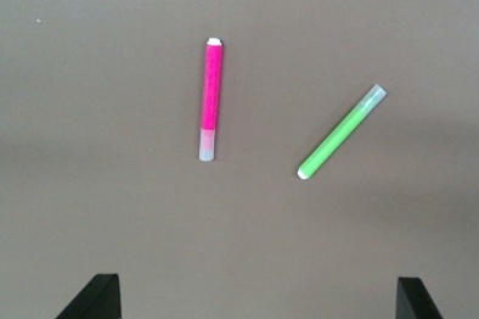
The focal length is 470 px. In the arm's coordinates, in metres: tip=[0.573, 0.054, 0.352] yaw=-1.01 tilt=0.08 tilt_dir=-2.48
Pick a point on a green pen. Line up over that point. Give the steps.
Green pen: at (377, 94)
Going straight down, the gripper lands at: (278, 107)
Offset right in the picture ≈ 0.106 m
Offset up in the picture ≈ 0.014 m
Picture right, in the arm's axes = (cos(yaw), sin(yaw)) = (cos(-1.01), sin(-1.01)) = (0.532, -0.847)
Picture up, in the arm's axes = (-sin(yaw), cos(yaw)) = (0.847, 0.532)
Move = offset right × picture right + offset up × picture up = 0.106 × (0.532, -0.847) + 0.014 × (0.847, 0.532) = (0.068, -0.082) m
New position = tip + move = (0.573, 0.054) + (0.068, -0.082) = (0.641, -0.028) m
Length of the move = √(0.068² + (-0.082)²) = 0.107 m
Lined up before the move (within 0.02 m)? 0.107 ≥ 0.02, so no
